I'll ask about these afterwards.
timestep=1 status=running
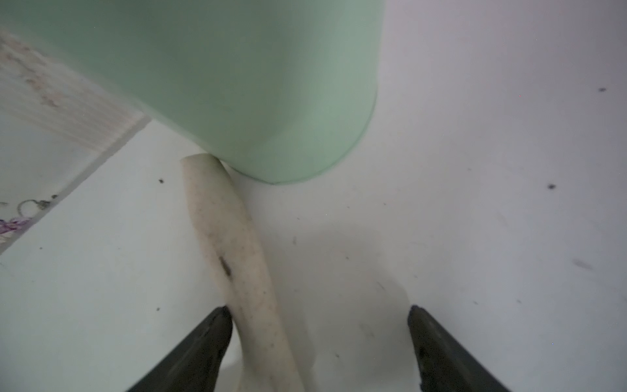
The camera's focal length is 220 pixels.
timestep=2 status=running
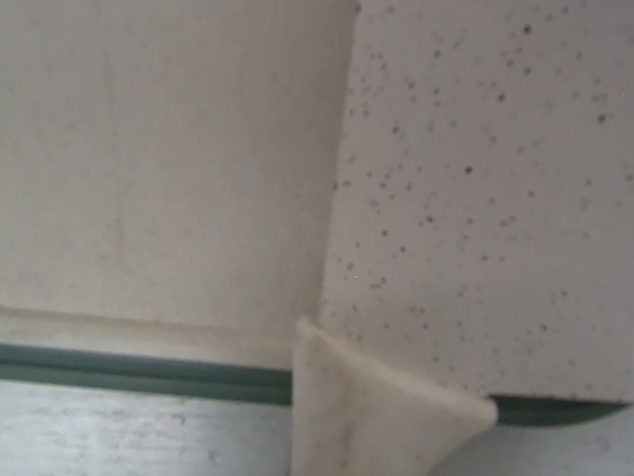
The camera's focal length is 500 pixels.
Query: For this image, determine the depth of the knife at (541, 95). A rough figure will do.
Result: 8 cm
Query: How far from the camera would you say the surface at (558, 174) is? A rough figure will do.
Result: 8 cm
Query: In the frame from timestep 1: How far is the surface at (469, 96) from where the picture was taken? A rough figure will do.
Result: 11 cm
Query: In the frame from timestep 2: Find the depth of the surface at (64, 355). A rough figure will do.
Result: 10 cm
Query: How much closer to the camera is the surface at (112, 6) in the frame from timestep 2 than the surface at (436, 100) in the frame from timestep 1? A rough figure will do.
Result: 2 cm
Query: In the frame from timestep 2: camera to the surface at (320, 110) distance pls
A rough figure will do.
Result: 9 cm
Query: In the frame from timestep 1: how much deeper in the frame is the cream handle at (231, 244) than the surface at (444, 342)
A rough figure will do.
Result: 3 cm
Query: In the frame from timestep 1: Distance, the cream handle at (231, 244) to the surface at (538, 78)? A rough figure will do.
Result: 16 cm
